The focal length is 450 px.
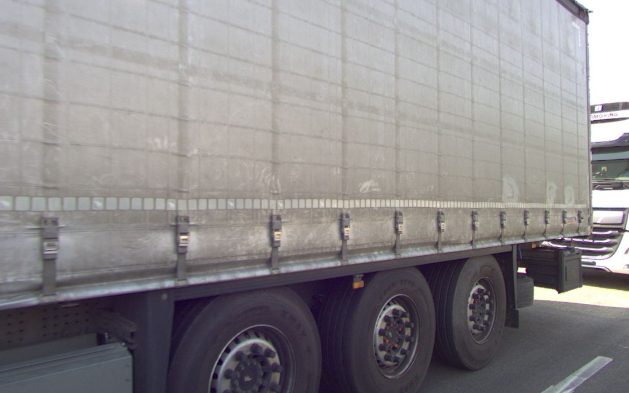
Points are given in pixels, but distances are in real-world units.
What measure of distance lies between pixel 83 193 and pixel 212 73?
84cm

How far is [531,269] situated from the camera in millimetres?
5898

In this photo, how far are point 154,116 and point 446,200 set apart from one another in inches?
93.0

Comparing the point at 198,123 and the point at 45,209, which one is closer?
the point at 45,209

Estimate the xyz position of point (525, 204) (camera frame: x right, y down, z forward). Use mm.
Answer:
(2050, 79, 4531)

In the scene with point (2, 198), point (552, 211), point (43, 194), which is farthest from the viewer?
point (552, 211)

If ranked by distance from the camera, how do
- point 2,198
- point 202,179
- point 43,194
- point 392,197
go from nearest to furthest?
point 2,198 < point 43,194 < point 202,179 < point 392,197

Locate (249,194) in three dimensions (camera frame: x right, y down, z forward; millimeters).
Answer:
(-325, -11, 2166)

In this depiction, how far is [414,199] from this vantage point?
3215mm

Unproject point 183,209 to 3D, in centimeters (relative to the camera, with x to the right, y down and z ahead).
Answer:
(-62, 6, 205)

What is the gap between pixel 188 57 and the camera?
2.04m

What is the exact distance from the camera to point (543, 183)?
5015 millimetres

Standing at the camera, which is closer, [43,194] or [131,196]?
[43,194]

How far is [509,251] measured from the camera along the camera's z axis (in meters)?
5.68

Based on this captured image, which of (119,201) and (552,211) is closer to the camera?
(119,201)

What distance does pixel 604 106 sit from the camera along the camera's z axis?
32.2ft

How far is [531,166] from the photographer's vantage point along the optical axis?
4.80 meters

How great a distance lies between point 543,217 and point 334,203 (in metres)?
3.35

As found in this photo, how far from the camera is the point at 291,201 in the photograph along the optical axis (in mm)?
2422

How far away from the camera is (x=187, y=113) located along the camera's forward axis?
2.06 m

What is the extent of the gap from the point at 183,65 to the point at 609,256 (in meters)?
9.22

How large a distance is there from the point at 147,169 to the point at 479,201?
3032 mm

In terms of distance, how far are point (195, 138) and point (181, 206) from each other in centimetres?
33
